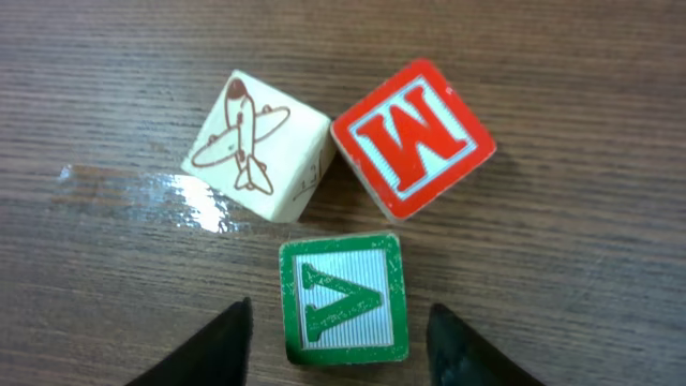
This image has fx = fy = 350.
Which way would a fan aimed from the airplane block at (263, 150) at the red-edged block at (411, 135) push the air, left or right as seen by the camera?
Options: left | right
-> right
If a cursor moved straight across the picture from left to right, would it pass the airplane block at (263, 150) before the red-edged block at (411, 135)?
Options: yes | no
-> yes
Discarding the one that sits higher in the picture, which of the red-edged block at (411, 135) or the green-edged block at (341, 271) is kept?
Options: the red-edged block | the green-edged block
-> the green-edged block
